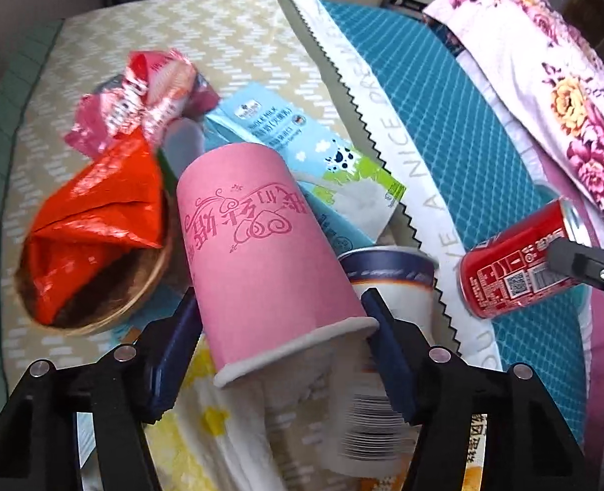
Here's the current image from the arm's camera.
Is the point at x=191, y=391 nearer to the point the photo was taken from than the point at x=236, y=64? (Y/N)
Answer:
Y
Tell me the distance from the camera to the point at x=93, y=163.
Answer:
I'd say 0.126 meters.
Is the point at x=242, y=448 nearer to the point the photo was taken from than the point at x=294, y=419? (Y/N)
Answer:
Y
